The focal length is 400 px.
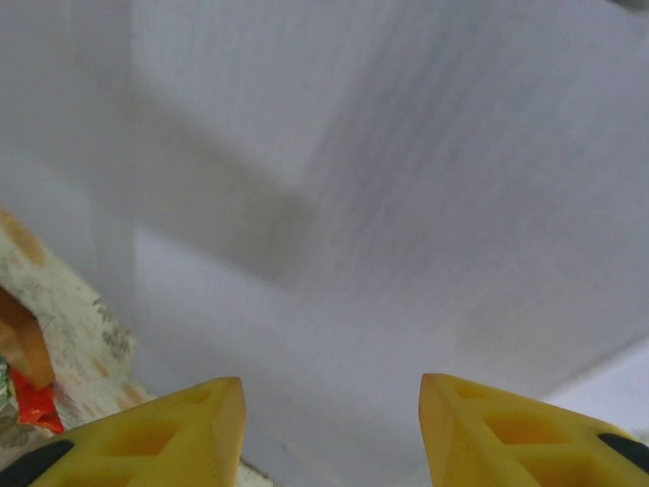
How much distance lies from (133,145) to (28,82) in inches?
2.41

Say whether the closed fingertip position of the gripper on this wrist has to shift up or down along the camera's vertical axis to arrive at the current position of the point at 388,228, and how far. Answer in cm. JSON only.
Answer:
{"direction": "up", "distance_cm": 4.0}

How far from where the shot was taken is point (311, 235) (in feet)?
0.41

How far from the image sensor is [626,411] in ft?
0.33

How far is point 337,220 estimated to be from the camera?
0.12 m

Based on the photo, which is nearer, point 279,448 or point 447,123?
point 447,123

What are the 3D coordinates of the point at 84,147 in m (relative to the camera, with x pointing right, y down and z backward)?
(-0.103, -0.040, -0.166)

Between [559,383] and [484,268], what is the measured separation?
39 millimetres

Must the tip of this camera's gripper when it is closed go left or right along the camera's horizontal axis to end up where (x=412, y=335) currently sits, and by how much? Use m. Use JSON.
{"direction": "right", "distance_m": 0.025}

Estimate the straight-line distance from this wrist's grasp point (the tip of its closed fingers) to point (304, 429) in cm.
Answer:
11.3

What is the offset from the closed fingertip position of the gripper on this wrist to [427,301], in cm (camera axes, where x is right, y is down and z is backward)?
(2.8, -1.9, -2.2)

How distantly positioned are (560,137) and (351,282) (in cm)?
7.0

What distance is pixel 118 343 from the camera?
264mm

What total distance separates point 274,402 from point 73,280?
6.10 inches

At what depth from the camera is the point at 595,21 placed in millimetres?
67

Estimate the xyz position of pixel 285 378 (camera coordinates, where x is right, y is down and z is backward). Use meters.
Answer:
(-0.019, 0.060, -0.176)

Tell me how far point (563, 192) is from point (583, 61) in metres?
0.03

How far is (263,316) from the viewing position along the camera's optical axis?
161mm

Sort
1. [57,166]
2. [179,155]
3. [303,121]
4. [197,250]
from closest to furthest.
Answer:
[303,121] < [179,155] < [197,250] < [57,166]

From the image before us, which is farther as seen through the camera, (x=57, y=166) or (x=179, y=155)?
(x=57, y=166)

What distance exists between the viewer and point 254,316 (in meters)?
0.16

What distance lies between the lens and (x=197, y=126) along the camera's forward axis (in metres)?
0.13

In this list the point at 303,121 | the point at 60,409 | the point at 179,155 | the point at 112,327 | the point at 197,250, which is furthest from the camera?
the point at 60,409

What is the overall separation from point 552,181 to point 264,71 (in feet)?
0.25

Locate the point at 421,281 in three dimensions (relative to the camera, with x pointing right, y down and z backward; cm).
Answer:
(2.7, 1.1, -11.2)

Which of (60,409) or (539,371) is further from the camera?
(60,409)

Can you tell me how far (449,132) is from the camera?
0.289 feet
